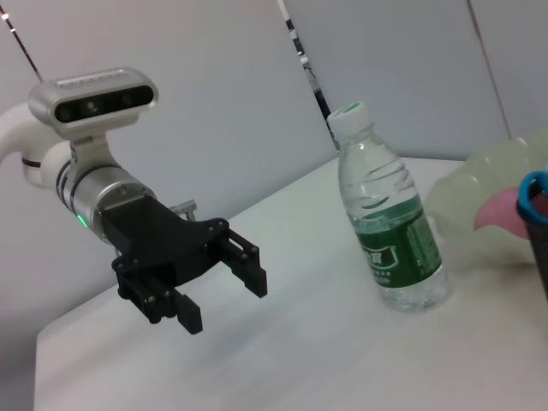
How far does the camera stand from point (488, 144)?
66.0 centimetres

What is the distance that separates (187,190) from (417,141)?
399 mm

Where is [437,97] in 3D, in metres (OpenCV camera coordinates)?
(0.211, -0.147, 0.696)

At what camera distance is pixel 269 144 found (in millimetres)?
957

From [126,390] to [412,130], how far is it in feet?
1.750

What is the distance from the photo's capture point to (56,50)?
0.801 meters

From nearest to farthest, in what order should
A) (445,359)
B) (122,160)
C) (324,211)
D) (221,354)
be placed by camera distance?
(445,359)
(221,354)
(324,211)
(122,160)

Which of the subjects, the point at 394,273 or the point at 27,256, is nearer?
the point at 394,273

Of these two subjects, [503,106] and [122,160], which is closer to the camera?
[503,106]

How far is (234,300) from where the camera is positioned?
24.28 inches

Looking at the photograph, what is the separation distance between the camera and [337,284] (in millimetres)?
546

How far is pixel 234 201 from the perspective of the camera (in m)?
0.953

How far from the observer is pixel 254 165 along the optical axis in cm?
95.4

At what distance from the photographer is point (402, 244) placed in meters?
0.416

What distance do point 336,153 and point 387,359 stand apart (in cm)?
65.1

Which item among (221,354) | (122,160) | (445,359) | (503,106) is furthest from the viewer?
(122,160)

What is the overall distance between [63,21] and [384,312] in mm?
657

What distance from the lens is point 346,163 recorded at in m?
0.416

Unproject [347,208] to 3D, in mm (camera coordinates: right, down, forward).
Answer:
(56, 1, 429)

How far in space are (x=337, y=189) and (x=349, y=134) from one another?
1.386 ft

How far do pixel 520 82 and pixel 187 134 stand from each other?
0.534 metres

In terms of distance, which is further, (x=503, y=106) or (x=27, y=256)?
(x=27, y=256)

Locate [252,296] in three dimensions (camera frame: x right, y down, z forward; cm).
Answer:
(-3.2, 10.5, 60.6)
